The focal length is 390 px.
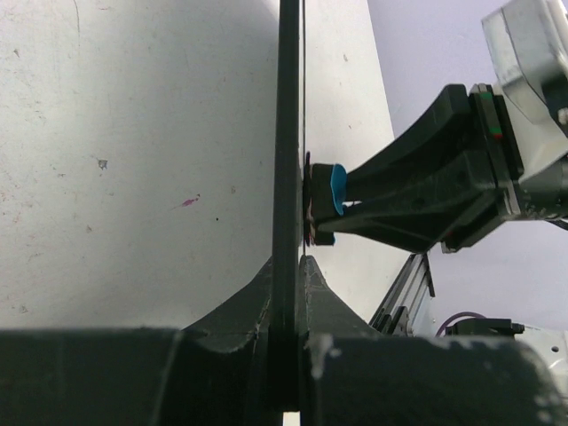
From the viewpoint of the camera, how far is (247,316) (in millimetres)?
85

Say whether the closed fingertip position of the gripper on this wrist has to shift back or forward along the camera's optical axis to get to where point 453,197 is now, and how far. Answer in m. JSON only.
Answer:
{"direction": "forward", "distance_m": 0.044}

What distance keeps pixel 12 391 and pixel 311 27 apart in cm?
44.3

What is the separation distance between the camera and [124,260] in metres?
0.184

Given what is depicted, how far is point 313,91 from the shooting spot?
15.59 inches

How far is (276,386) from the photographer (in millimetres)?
86

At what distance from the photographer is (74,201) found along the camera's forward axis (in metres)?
0.168

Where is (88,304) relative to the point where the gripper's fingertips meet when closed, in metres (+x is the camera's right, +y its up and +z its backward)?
(-0.087, -0.020, -0.017)

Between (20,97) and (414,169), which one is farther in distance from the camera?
(414,169)

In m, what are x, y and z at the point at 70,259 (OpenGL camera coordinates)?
(-0.088, -0.019, -0.163)

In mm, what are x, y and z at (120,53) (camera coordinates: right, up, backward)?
(-82, 80, -198)

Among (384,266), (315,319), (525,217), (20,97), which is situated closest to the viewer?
(315,319)

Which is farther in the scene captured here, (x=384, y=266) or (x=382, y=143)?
(x=382, y=143)

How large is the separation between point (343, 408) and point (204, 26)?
275 mm

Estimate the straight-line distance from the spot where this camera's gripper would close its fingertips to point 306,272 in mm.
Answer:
33

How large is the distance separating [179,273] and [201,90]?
0.116 meters

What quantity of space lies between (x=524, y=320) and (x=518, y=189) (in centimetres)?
62.2

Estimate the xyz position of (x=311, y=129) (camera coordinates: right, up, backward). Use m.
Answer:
(0.028, 0.083, -0.381)

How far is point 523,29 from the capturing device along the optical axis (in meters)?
0.145

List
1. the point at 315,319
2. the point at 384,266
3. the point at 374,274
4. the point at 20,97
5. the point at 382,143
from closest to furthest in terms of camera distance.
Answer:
the point at 315,319 < the point at 20,97 < the point at 374,274 < the point at 384,266 < the point at 382,143

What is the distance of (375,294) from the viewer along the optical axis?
1.573 ft

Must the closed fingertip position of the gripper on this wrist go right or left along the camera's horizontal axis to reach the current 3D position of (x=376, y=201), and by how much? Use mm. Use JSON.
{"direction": "right", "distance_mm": 54}

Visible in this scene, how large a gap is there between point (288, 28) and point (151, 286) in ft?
0.463

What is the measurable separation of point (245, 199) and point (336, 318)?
195 mm

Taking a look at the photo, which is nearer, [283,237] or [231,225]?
[283,237]

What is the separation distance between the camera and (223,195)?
9.91 inches

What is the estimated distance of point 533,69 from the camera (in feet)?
0.454
